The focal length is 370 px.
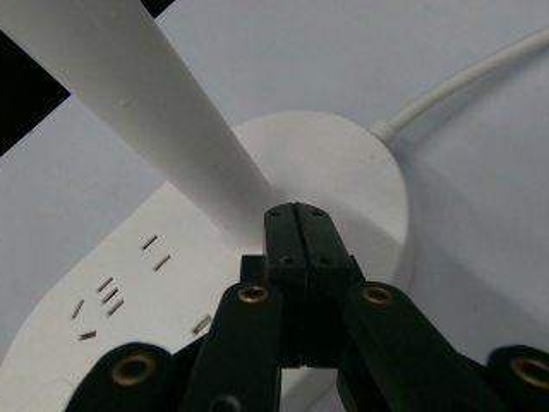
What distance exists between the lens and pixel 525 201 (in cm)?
13.3

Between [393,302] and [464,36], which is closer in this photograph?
[393,302]

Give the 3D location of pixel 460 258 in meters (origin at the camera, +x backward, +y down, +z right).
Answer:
(-0.131, 0.018, 0.064)

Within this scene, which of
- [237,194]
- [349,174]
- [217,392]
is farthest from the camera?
[349,174]

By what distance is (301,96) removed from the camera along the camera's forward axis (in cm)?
20.1

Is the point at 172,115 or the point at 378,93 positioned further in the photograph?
the point at 378,93

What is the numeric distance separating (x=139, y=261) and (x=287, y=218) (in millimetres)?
78

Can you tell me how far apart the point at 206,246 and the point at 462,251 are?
9.0 centimetres

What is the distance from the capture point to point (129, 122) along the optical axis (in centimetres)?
7.8

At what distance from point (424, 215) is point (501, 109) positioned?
56 mm

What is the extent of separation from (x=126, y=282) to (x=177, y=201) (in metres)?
0.038

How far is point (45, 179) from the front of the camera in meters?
0.256

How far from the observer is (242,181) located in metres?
0.105

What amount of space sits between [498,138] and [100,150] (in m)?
0.228

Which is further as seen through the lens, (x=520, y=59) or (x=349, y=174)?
(x=520, y=59)

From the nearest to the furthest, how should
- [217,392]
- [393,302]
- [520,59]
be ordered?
[217,392] → [393,302] → [520,59]

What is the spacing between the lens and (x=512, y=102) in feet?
0.503

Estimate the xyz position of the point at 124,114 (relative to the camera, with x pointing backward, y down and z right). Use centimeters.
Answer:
(-7.6, -1.9, -3.1)

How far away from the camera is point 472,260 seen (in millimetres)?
129

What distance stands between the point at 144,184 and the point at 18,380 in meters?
0.112

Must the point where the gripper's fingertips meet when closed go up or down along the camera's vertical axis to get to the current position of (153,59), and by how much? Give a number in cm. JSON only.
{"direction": "up", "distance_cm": 3.7}

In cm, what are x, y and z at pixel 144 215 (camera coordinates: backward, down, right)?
(-15.5, 0.4, -5.5)

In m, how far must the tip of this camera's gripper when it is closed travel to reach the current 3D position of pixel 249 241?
0.012

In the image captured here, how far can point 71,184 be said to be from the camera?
0.241m

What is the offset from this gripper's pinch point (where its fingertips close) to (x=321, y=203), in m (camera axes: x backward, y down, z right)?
(-0.013, -0.009, 0.013)

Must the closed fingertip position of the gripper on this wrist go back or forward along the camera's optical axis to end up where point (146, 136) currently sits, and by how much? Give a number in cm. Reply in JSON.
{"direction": "back", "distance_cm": 3.1}

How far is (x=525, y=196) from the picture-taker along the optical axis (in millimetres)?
133
